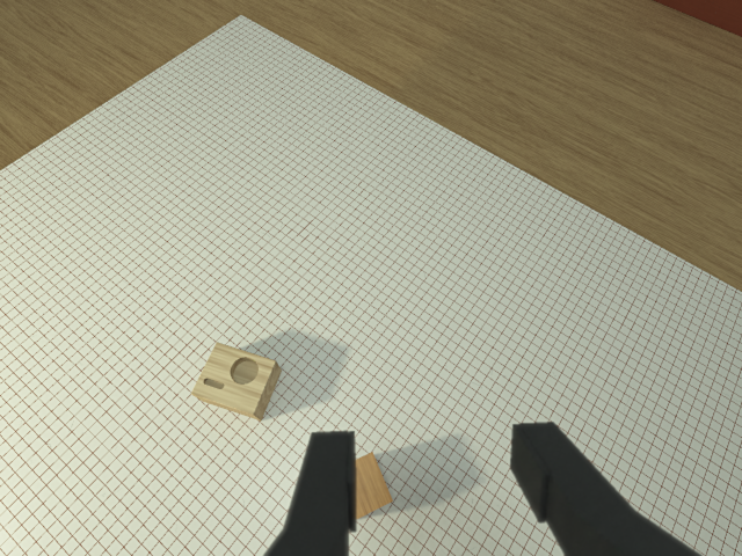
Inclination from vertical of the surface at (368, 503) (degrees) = 90 deg
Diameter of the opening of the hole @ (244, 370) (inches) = 1 inch
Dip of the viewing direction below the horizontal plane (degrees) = 63 deg
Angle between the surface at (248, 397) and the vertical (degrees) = 90 deg
